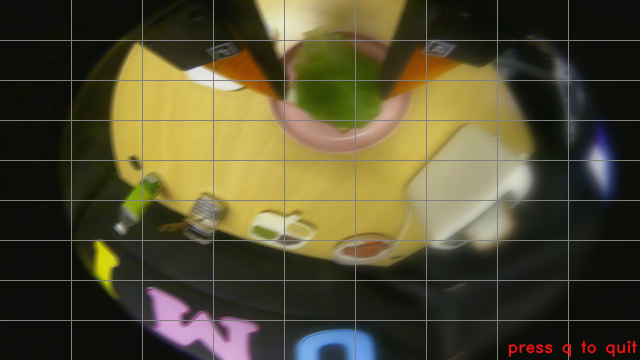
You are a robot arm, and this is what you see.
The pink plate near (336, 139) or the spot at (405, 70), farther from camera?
pink plate near (336, 139)
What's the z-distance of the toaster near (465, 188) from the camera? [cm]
22.5
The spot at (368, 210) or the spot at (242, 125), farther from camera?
spot at (368, 210)
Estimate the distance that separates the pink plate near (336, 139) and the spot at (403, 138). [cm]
12.2
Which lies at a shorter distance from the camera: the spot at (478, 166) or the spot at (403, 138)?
spot at (478, 166)
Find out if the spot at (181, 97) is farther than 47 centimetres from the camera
no
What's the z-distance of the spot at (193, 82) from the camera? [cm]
21.7
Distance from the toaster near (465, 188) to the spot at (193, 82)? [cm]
47.8
